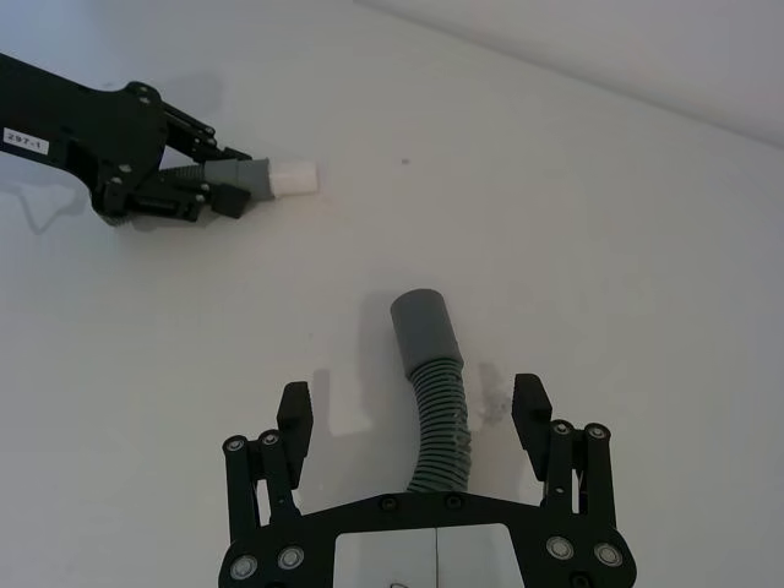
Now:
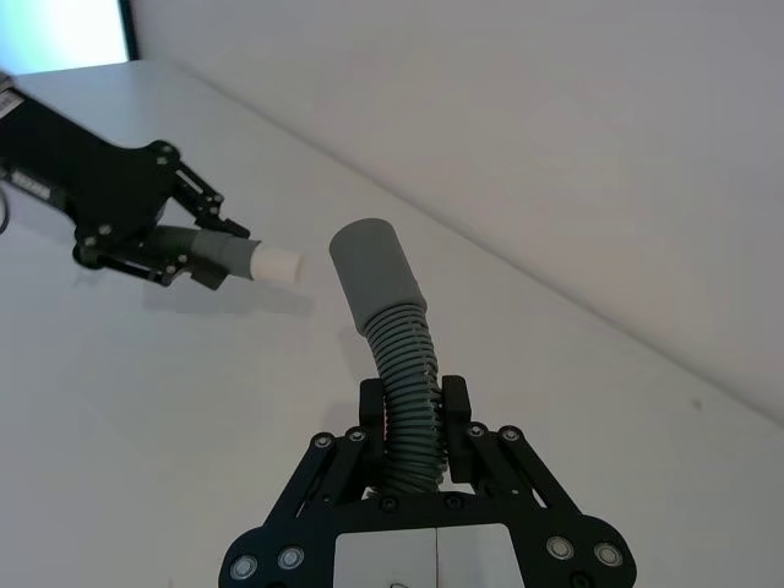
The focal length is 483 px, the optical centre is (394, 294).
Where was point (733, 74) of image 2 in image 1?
out of view
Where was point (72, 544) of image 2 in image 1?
[112, 442]
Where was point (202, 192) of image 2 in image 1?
moved
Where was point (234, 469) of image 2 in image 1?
[275, 350]
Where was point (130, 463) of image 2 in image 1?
[159, 355]
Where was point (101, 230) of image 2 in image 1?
moved
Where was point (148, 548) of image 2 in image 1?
[194, 439]
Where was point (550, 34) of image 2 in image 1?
out of view
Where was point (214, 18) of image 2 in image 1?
out of view
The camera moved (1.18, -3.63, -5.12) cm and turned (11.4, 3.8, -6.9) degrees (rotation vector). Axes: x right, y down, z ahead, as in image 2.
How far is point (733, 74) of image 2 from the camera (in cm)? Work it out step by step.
In image 1: out of view, so can't triangulate
Depth by eye ≈ 30.9 cm
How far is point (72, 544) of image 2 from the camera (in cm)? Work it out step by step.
In image 1: (112, 442)
Lens distortion: small
With the camera's turn undone = (112, 442) rotated by (-11.4, -3.8, 6.9) degrees = (17, 522)
Parallax in x = 17 - 72 = -55 px
Pixels from centre = 17 - 394 = -377 px
Depth = (focal length × move right - pixels from centre × move ahead) / parallax = (483 × 1.18 - (-377) × (-5.12)) / (-55) = (569.94 - 1930.24) / (-55) = -1360.3 / (-55) = 24.7 cm
